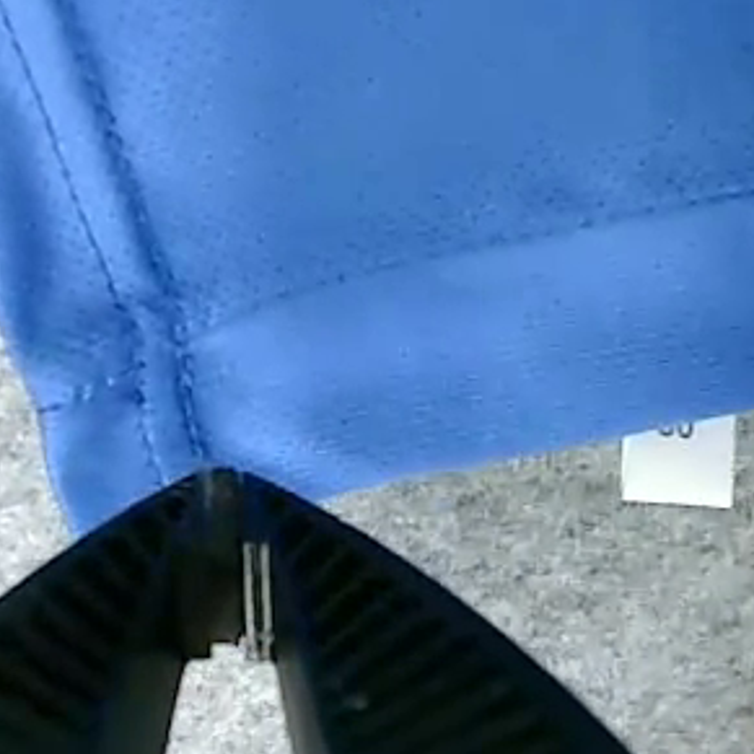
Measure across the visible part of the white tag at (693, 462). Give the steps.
Actual size ≈ 1.6 cm
Edges: (620, 462), (734, 462)
Size in the image = 734 - 620 = 114 px
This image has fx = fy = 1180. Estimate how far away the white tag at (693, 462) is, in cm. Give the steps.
Depth = focal length · actual size / size in the image = 1180 · 1.6 / 114 = 16.6 cm
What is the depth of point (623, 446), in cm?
16.0
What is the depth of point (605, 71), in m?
0.131
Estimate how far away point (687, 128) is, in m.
0.134
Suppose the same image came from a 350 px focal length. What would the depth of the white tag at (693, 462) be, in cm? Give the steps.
Depth = focal length · actual size / size in the image = 350 · 1.6 / 114 = 4.9 cm
